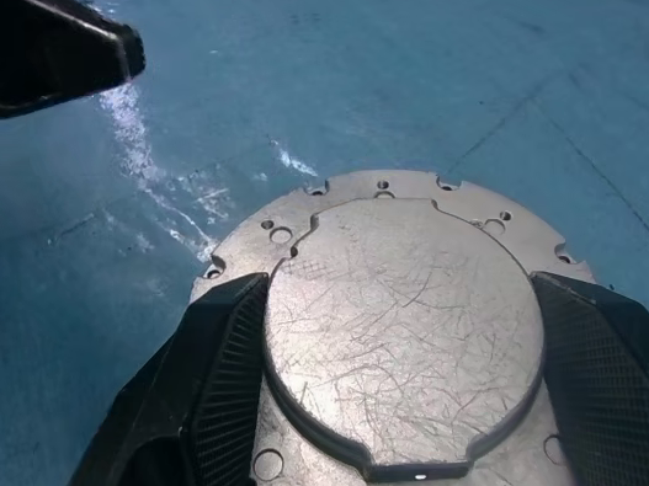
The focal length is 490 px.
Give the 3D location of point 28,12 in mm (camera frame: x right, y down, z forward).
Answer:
(-40, -32, 66)

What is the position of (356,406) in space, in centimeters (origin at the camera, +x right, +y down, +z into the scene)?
(0.6, 2.8, 8.2)

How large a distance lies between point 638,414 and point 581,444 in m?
0.016

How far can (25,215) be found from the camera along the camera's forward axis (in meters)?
0.157

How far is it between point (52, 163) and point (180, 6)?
100 millimetres

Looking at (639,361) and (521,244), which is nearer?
(639,361)

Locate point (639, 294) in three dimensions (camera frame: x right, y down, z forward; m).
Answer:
(0.092, 0.015, 0.133)

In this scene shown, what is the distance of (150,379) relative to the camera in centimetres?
6.9

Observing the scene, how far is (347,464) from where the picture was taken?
0.081 meters

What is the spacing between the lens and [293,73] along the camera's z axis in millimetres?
195

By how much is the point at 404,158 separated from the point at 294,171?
0.038m

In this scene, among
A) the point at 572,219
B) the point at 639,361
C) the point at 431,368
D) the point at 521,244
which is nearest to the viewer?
the point at 639,361

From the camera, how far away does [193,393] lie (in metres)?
0.065

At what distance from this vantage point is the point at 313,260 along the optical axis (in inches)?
4.10

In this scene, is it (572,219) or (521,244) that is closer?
(521,244)

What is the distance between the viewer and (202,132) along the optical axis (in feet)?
0.574

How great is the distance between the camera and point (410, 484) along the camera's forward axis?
0.077 m

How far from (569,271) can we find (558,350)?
2.3cm

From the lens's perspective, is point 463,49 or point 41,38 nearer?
point 41,38

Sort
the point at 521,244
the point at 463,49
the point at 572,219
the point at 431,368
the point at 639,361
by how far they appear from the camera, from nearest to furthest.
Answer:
the point at 639,361 → the point at 431,368 → the point at 521,244 → the point at 572,219 → the point at 463,49

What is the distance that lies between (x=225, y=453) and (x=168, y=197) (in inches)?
4.08

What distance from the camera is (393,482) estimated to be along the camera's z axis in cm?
7.8
